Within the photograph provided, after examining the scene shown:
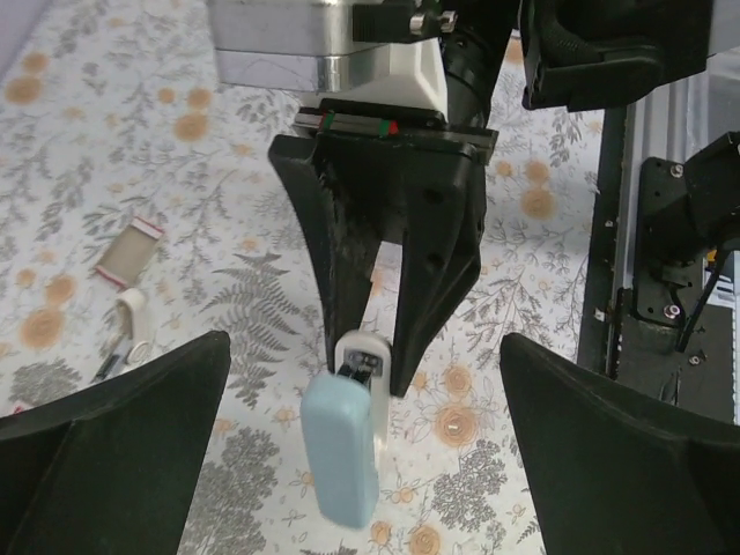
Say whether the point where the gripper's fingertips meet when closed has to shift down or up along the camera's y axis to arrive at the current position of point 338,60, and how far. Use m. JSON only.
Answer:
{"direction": "up", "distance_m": 0.075}

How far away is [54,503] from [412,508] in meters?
0.384

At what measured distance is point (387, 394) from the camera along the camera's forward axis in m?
0.220

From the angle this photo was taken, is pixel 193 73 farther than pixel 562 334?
Yes

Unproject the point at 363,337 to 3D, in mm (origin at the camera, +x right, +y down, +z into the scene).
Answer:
(-4, 25, 214)

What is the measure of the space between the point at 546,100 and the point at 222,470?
1.272 feet

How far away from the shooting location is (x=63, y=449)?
0.070m

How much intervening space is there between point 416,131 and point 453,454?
1.116 feet

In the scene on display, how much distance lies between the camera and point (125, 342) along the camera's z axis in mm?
418

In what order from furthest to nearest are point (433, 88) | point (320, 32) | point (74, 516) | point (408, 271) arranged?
point (408, 271) → point (433, 88) → point (320, 32) → point (74, 516)

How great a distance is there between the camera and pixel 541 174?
20.42 inches

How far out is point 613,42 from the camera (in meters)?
0.193

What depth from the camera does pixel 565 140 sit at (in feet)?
1.754

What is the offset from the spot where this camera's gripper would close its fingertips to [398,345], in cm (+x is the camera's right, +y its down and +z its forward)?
(1.6, 0.9, 5.6)

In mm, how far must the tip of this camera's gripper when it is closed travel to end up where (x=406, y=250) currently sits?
52

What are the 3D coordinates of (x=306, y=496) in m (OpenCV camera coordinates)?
(-0.059, 0.191, 0.402)

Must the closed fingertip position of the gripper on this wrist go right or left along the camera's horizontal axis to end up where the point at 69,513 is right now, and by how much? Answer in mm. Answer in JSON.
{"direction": "left", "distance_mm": 45}

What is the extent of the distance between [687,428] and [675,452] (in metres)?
0.010

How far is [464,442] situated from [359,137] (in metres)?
0.342

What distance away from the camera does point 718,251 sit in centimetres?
43.0

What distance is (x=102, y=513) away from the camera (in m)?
0.080

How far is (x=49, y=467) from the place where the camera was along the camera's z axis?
0.067 m

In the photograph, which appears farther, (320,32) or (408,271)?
(408,271)

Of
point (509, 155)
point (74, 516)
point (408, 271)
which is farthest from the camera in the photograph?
point (509, 155)

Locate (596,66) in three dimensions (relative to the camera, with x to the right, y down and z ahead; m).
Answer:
(0.098, -0.095, 0.194)

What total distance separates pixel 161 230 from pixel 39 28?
32.7cm
